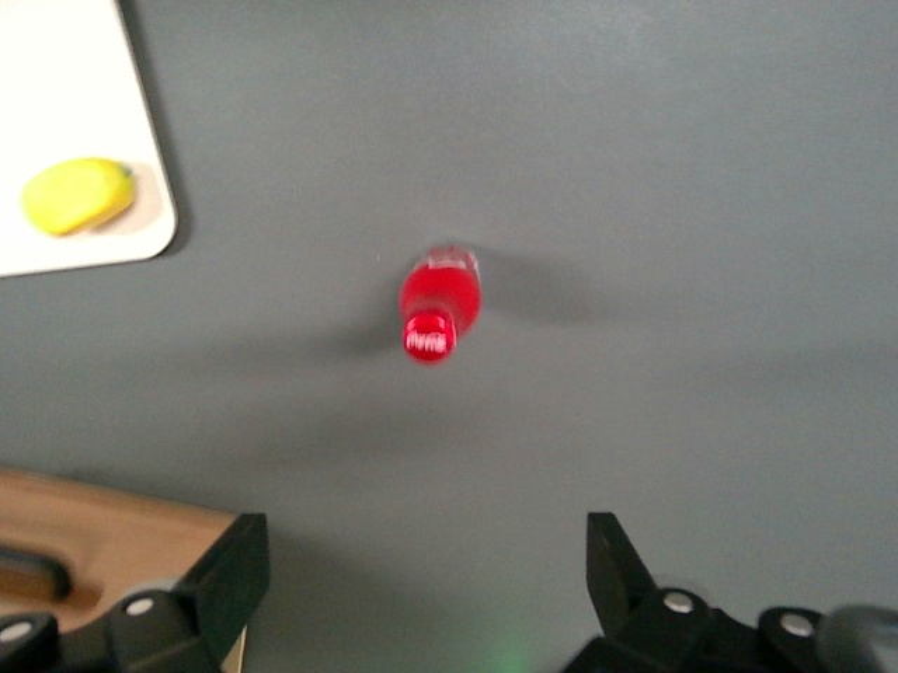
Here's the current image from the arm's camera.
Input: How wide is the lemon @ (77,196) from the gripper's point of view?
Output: 5.0 centimeters
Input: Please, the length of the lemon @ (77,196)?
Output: 8.3 centimeters
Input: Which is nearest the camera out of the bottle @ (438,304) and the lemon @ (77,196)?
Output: The bottle
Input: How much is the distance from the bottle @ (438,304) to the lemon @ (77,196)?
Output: 30.0 centimeters
